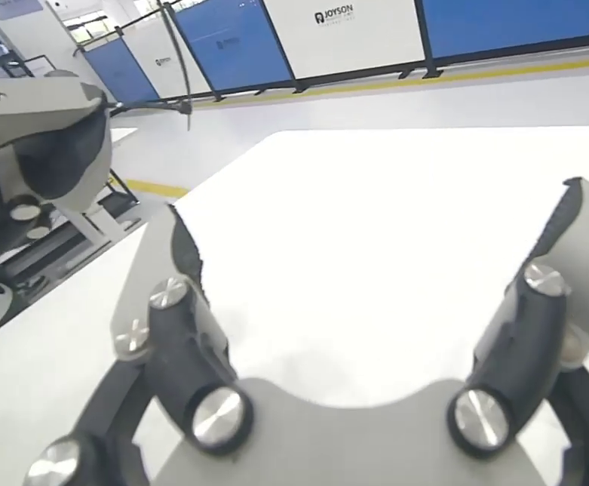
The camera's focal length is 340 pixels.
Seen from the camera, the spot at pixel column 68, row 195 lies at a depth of 6.5 inches.
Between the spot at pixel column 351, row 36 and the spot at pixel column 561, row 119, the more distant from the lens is the spot at pixel column 351, row 36.
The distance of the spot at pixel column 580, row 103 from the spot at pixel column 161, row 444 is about 71.7 inches.
